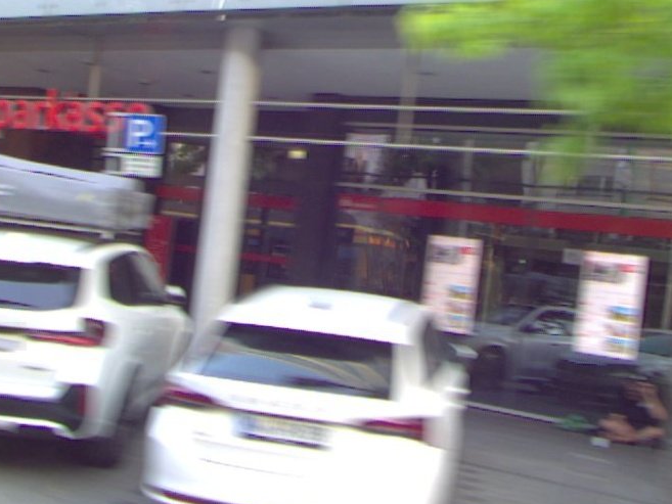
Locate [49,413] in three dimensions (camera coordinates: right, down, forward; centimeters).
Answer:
(-189, 103, 660)

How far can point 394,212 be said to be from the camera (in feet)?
45.2

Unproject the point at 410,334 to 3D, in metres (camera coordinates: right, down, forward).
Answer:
(0.45, 0.49, 6.17)

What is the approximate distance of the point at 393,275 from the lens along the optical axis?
50.2ft

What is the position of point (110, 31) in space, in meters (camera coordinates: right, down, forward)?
(-2.75, -2.59, 12.34)

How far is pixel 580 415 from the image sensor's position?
12.2 m

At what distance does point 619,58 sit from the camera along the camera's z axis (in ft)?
16.1

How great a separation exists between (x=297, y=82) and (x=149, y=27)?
2.37 meters

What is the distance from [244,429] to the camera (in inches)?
214

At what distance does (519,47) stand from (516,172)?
11.9 m

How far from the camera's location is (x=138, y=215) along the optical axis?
27.9 feet

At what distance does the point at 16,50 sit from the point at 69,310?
8552 mm

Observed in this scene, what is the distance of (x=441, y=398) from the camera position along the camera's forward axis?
6.07 metres

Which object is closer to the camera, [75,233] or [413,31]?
[413,31]

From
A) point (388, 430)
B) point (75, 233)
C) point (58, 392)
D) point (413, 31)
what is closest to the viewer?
point (413, 31)

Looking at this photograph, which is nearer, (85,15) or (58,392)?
(58,392)

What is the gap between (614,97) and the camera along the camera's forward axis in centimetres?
429

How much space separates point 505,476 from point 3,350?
174 inches

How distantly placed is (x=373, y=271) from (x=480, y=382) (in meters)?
2.09

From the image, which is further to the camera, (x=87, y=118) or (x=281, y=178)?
(x=281, y=178)

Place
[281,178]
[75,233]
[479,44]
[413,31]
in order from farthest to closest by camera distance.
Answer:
[281,178] > [75,233] > [413,31] > [479,44]

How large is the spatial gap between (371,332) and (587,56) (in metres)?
2.09

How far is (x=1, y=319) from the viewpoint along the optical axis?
663cm
